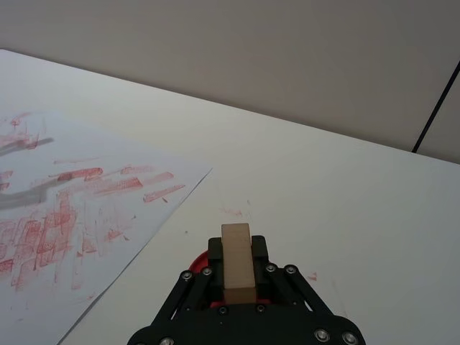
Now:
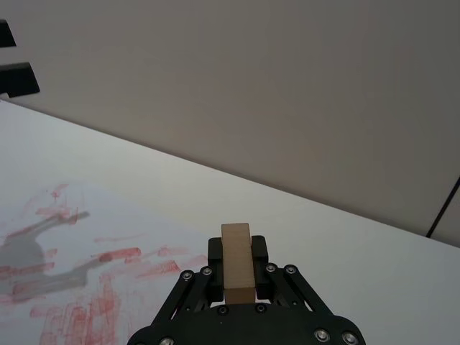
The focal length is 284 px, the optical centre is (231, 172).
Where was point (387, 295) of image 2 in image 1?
[362, 203]
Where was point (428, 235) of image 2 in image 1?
[414, 150]
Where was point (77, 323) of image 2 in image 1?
[29, 234]
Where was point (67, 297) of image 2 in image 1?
[21, 213]
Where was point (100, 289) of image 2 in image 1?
[57, 204]
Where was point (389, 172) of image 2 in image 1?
[373, 82]
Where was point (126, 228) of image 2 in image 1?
[88, 151]
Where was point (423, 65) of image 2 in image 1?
out of view
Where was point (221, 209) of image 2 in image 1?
[192, 131]
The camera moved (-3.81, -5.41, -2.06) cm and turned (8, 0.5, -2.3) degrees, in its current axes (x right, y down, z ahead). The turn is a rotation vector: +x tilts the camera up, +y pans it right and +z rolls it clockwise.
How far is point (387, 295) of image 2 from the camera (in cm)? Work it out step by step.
Match in image 1: (362, 203)
Lens distortion: small
Corrected for the turn = (362, 203) rotated by (-8, -0.5, 2.3) degrees = (360, 249)
Parallax in y = 249 - 295 = -46 px
Pixels from centre = 249 - 172 = 77 px
Depth = (focal length * move down - pixels from centre * move ahead) / parallax = (284 * (-5.41) - 77 * (-2.06)) / (-46) = (-1536.44 - (-158.62)) / (-46) = -1377.82 / (-46) = 30.0 cm
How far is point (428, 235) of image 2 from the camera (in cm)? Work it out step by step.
Match in image 1: (414, 150)
Lens distortion: small
Corrected for the turn = (414, 150) rotated by (-8, -0.5, 2.3) degrees = (411, 197)
Parallax in y = 197 - 235 = -38 px
Pixels from centre = 197 - 172 = 25 px
Depth = (focal length * move down - pixels from centre * move ahead) / parallax = (284 * (-5.41) - 25 * (-2.06)) / (-38) = (-1536.44 - (-51.5)) / (-38) = -1484.94 / (-38) = 39.1 cm
